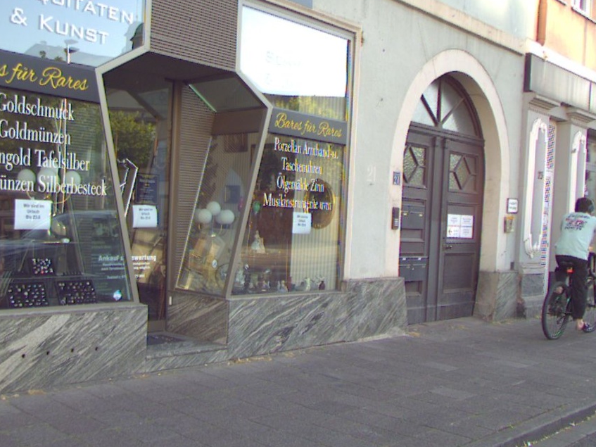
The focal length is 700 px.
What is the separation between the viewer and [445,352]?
7.60 meters

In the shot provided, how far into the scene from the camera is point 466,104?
35.0 feet

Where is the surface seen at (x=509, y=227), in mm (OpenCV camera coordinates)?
(3026, 71, 10908)

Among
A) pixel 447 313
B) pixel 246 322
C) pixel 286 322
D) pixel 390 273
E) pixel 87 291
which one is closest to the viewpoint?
pixel 87 291

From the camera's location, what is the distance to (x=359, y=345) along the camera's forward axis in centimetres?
752

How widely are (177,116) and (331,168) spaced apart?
6.35 ft

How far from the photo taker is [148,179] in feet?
22.1

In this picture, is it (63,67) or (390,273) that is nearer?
(63,67)

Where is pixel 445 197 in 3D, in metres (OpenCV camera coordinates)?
(1.94, -0.34, 9.93)

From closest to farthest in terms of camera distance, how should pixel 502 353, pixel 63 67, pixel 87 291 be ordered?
pixel 63 67 → pixel 87 291 → pixel 502 353

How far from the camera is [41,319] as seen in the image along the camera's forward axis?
4830mm

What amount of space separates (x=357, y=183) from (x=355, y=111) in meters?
0.76

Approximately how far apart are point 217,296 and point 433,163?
4310 mm

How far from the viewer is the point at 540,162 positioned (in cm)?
1130

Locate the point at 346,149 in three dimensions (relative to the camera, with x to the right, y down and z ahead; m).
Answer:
(0.50, -0.77, 7.78)

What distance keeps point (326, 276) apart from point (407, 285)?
3.90ft

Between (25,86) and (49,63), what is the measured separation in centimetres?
28

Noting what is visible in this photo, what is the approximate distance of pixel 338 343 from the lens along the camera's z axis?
24.5 ft

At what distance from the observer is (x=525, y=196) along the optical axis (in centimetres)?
1114

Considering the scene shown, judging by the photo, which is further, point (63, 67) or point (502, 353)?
point (502, 353)

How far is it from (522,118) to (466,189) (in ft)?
4.99

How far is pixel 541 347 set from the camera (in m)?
8.48

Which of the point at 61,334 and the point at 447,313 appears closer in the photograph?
the point at 61,334
